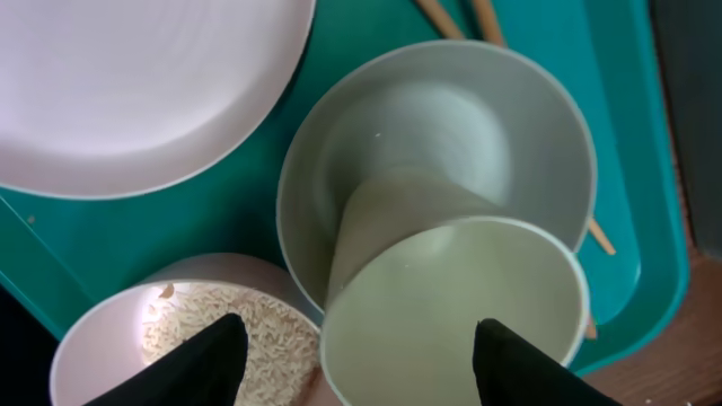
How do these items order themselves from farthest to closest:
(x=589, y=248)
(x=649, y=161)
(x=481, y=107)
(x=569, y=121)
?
(x=589, y=248) > (x=649, y=161) > (x=481, y=107) > (x=569, y=121)

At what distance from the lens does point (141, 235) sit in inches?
6.97

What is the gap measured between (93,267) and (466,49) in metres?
0.198

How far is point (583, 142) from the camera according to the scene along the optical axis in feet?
0.433

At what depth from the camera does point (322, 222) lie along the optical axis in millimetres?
163

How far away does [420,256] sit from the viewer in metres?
0.175

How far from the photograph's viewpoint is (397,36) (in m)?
0.157

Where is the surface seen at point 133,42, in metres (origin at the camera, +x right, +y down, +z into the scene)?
(-0.093, -0.066, 0.147)

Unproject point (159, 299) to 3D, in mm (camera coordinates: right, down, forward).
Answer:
(-97, 46, 174)

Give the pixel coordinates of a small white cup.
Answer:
(450, 316)

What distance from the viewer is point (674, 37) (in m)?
0.163

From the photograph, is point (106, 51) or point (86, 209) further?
point (86, 209)

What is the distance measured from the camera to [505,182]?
170 mm

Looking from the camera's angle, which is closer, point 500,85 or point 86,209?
point 500,85

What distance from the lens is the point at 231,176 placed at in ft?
0.563

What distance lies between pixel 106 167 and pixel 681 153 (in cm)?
27.9

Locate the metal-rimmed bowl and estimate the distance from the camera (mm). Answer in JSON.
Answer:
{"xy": [450, 124], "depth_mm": 163}

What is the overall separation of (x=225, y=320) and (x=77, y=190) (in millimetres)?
115

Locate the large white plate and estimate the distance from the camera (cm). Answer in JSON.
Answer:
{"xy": [135, 91], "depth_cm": 15.3}

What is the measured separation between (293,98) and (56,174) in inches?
4.15
